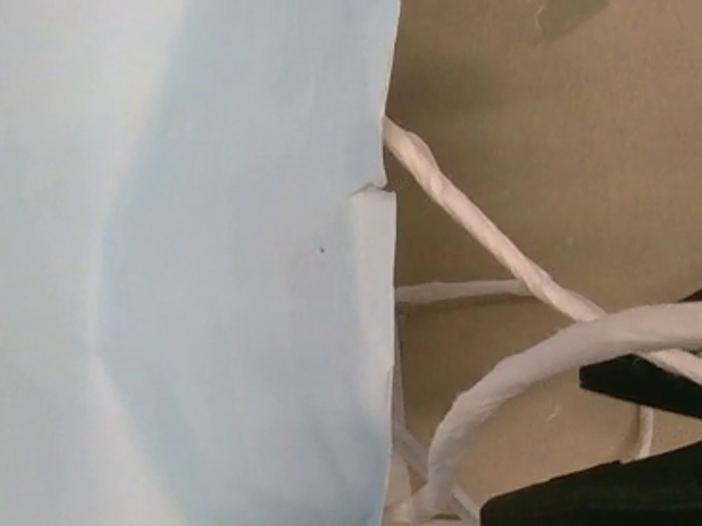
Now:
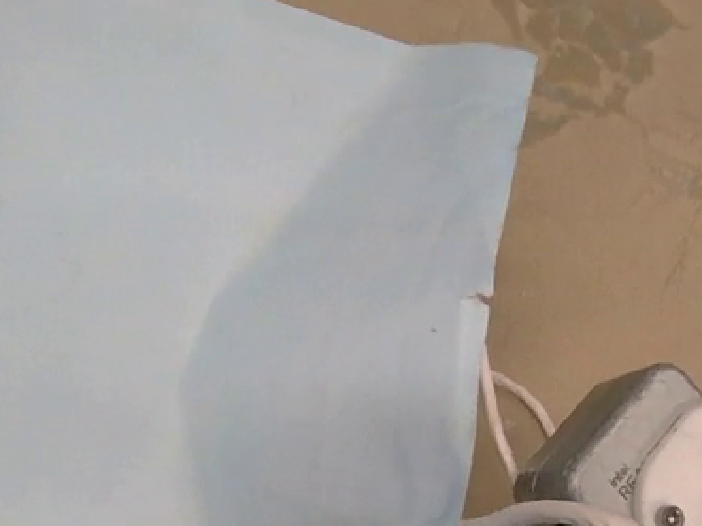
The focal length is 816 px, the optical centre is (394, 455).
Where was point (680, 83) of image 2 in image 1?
out of view
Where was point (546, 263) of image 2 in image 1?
[597, 193]
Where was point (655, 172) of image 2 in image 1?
out of view
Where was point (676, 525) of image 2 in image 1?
out of view
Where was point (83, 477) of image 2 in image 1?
out of view
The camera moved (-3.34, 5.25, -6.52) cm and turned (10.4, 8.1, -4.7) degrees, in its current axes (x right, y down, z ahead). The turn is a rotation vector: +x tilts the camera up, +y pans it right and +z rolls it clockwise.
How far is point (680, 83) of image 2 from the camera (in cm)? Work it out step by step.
Match in image 1: out of view, so can't triangulate
Estimated depth ≈ 38.9 cm
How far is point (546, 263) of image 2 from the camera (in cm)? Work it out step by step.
Match in image 1: (597, 193)
Lens distortion: small
Corrected for the turn = (597, 193) rotated by (-10.4, -8.1, 4.7) degrees = (486, 365)
Shift in y = 365 - 263 = 102 px
Pixels from centre = 365 - 455 = -90 px
Depth = (focal length · move down - pixels from centre · move ahead) / shift = (816 · 5.25 - (-90) · (-6.52)) / 102 = (4284 - 586.8) / 102 = 3697.2 / 102 = 36.2 cm
